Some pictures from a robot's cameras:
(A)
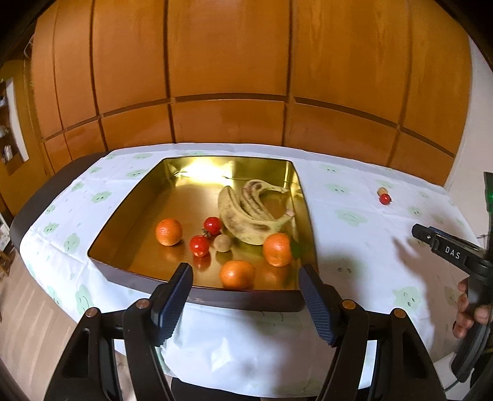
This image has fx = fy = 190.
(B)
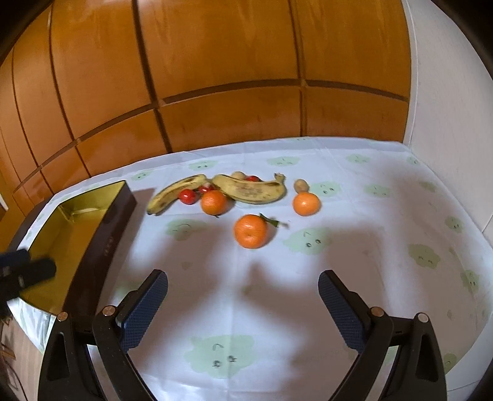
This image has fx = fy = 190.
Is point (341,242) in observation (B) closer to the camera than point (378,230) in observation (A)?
Yes
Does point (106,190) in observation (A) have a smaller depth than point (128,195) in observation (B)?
No
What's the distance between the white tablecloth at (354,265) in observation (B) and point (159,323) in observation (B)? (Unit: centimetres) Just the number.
23.4
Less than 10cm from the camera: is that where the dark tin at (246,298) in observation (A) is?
No
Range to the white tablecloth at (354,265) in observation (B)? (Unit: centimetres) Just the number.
19.5
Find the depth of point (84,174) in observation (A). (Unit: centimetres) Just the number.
47.8
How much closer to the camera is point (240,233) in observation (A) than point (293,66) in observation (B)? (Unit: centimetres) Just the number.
9.2
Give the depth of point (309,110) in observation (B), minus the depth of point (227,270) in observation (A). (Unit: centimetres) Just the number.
22.7
